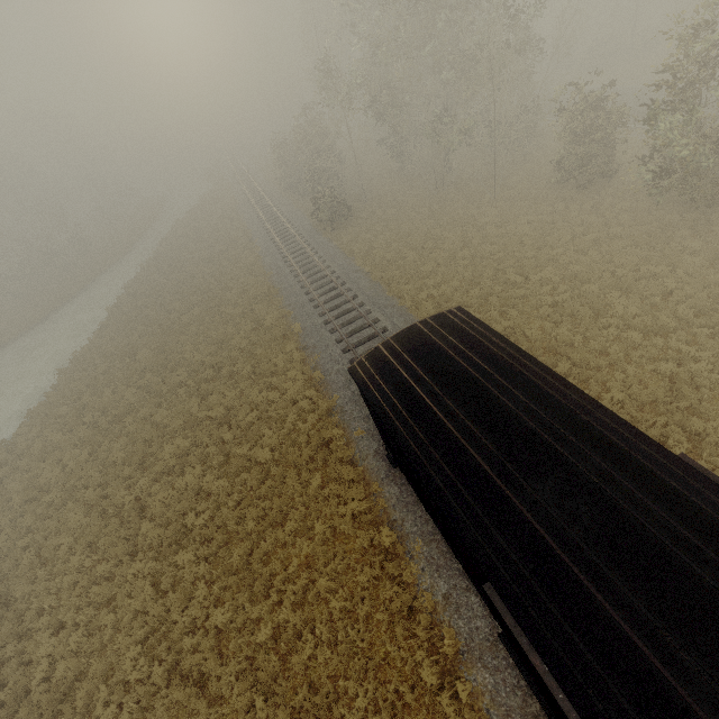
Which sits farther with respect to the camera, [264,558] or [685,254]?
[685,254]

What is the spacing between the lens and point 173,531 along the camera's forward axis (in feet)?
44.0

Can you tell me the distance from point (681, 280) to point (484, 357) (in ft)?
42.3

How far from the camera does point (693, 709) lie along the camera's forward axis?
12.0 feet

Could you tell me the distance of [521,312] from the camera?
16.6 m

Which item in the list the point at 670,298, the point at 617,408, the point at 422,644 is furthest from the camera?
the point at 670,298

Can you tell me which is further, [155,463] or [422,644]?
[155,463]

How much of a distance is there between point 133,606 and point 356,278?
18.5 meters

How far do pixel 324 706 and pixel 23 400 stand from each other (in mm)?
30333

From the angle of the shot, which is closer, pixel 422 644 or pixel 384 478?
pixel 422 644

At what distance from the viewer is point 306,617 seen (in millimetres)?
10242

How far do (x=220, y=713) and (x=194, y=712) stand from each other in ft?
2.29

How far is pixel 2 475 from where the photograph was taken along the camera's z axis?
19281mm

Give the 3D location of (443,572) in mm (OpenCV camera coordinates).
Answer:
(2263, 5755, 9719)

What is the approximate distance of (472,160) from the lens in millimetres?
31172

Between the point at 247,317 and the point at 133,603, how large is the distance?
618 inches

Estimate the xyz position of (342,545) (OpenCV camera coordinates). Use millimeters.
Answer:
(-545, 5814, 11242)

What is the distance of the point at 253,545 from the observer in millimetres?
12555

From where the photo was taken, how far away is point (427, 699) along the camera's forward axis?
27.3ft

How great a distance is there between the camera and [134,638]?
11.2 meters

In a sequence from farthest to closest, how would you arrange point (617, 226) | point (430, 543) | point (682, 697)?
point (617, 226) > point (430, 543) > point (682, 697)
